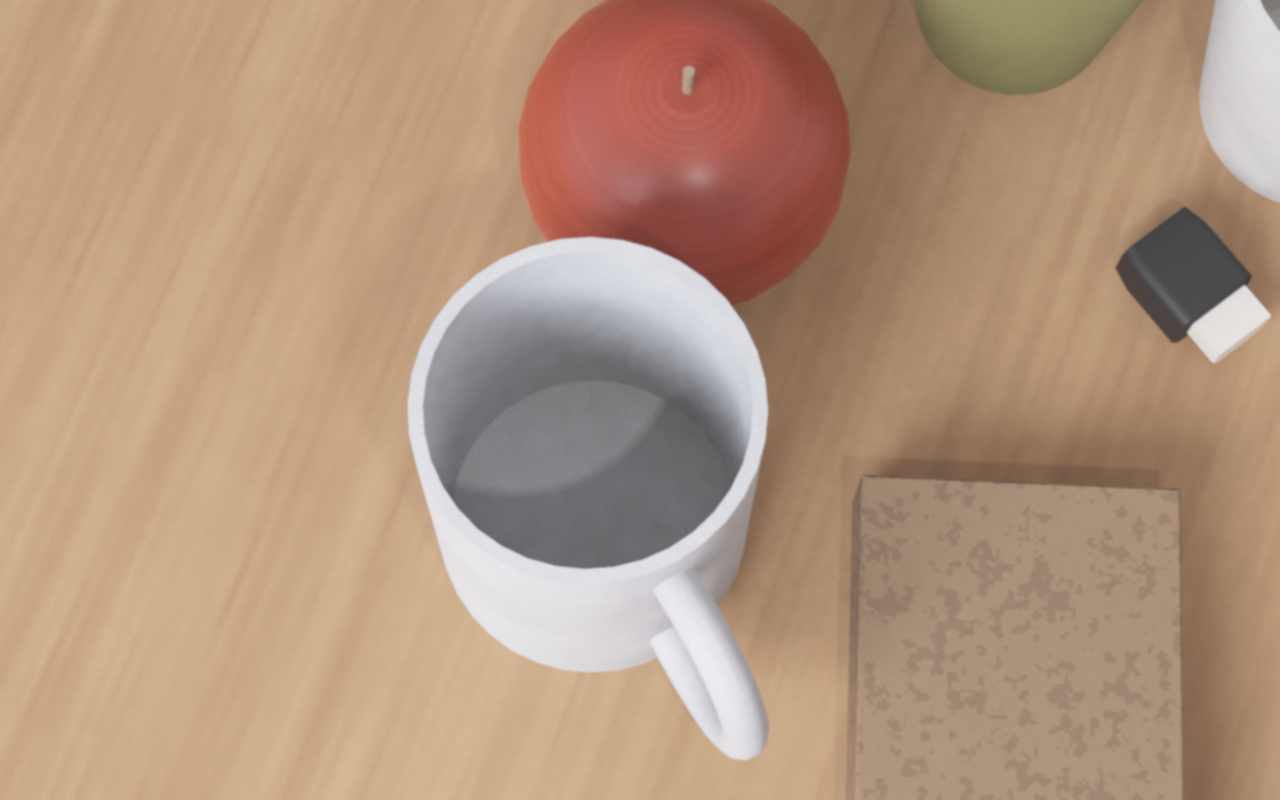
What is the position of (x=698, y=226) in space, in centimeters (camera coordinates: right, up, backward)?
(1.3, 3.9, -60.2)

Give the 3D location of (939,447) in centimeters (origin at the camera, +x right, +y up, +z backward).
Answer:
(7.2, -1.1, -65.2)

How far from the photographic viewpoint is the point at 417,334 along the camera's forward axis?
0.659m

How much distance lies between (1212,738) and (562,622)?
16.2cm

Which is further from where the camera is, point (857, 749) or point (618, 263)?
point (857, 749)

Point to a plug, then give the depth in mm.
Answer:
[1192, 285], 646 mm

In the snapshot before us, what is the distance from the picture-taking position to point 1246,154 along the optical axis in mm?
651

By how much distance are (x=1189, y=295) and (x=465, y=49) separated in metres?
0.189

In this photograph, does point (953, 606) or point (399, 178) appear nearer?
point (953, 606)

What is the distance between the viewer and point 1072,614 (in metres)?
0.612

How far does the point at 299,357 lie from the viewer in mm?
657

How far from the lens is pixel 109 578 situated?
64.2cm

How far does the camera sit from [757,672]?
636mm

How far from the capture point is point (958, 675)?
0.608 meters

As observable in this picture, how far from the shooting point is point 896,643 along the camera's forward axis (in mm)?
610

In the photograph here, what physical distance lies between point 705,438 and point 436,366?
0.343 feet

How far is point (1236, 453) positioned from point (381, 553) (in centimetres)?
20.7

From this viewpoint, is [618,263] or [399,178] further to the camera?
[399,178]
